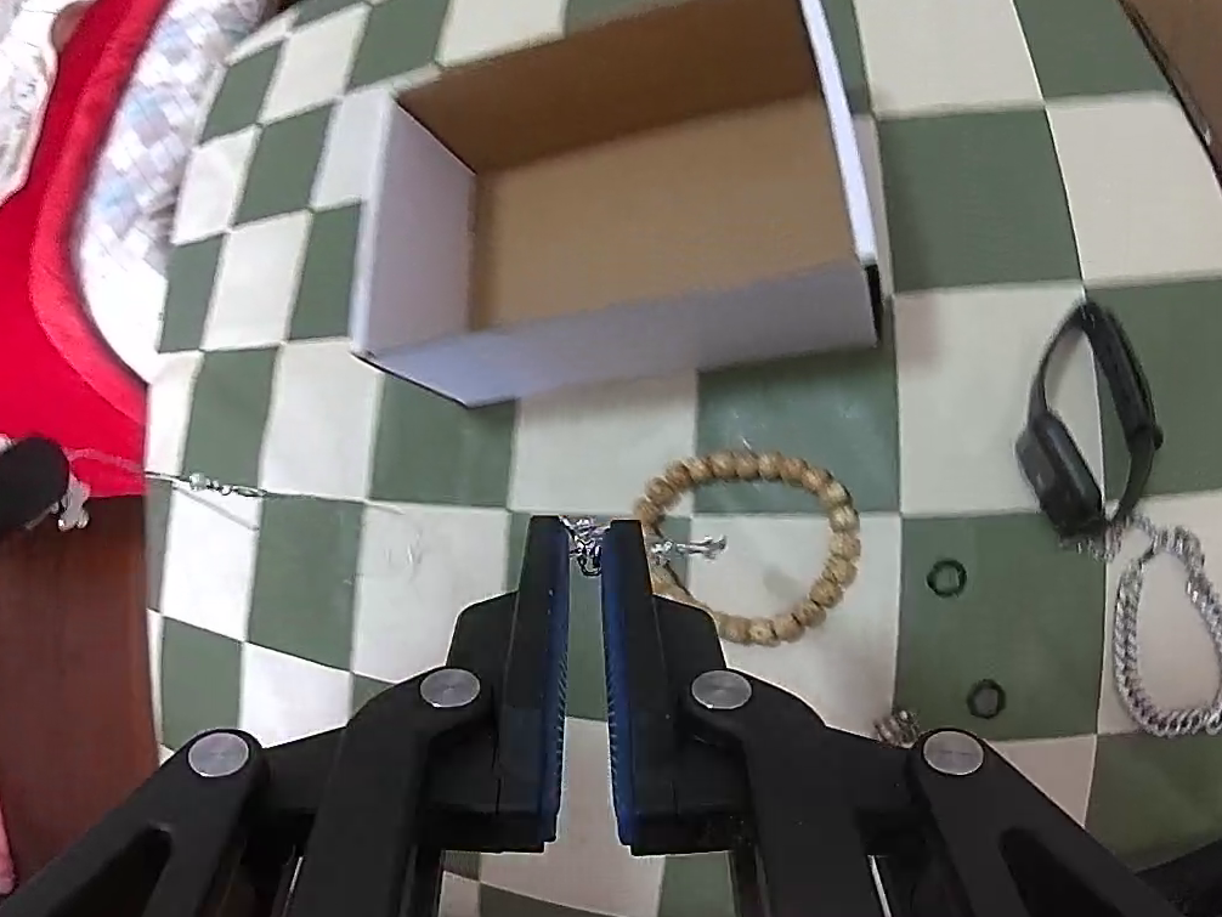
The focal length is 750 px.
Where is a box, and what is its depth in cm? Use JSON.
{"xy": [650, 205], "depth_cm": 30.5}
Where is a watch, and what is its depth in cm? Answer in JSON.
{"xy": [1087, 424], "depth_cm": 21.1}
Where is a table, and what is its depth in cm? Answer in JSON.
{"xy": [1014, 35], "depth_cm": 25.9}
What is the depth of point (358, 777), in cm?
5.8
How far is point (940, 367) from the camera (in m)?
0.24
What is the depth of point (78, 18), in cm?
59.8
